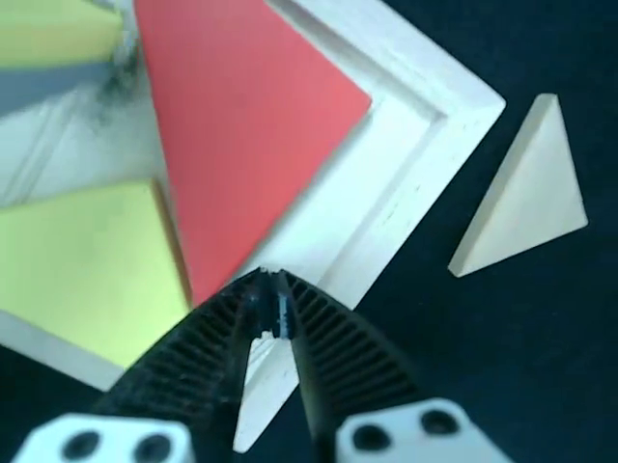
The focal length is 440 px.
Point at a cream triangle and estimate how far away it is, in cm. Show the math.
Location: (525, 193)
Endpoints: (493, 179), (583, 226)
Size in the image = sqrt((583 - 493)^2 + (226 - 179)^2) = 102 px
Real size: about 2.6 cm
Depth = focal length * real size / size in the image = 440 * 2.6 / 102 = 11.2 cm
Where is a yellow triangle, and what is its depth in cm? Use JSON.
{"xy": [87, 260], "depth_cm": 11.7}
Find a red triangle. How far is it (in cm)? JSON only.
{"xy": [241, 124], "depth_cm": 10.9}
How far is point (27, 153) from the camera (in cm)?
11.1
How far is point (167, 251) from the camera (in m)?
0.117
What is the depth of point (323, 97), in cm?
10.6
